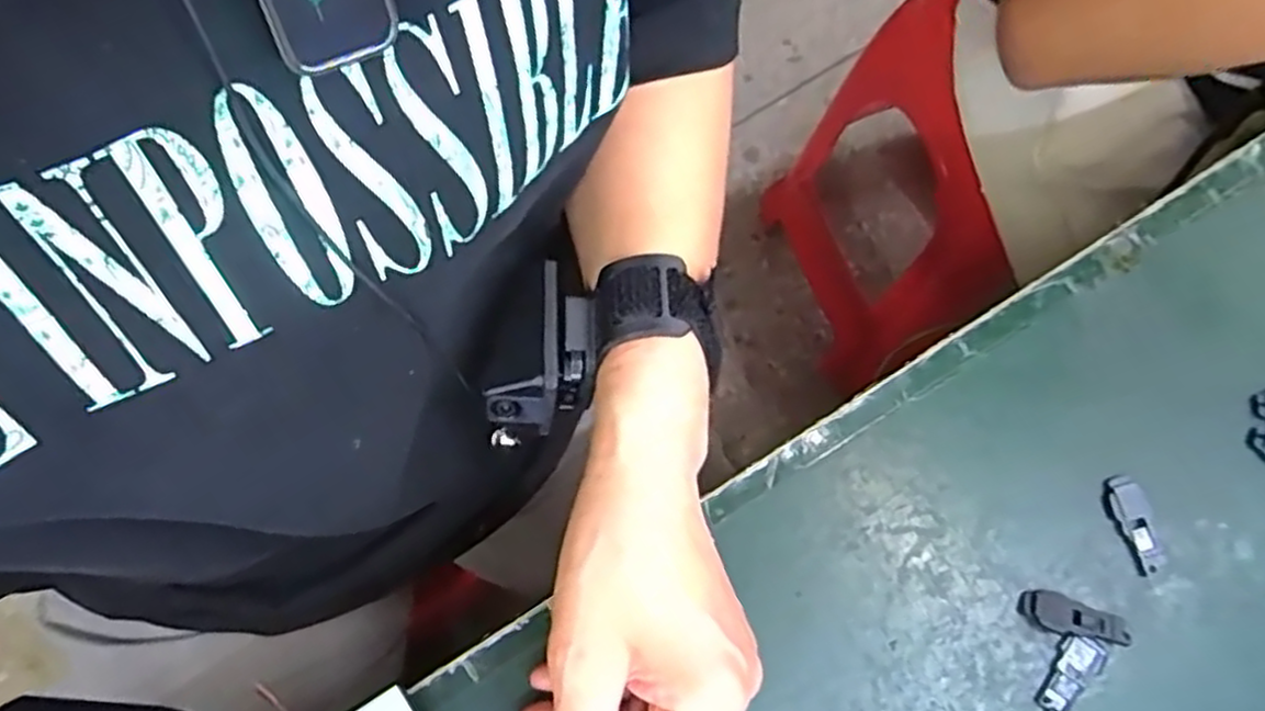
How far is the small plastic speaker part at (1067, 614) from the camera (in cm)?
31.5
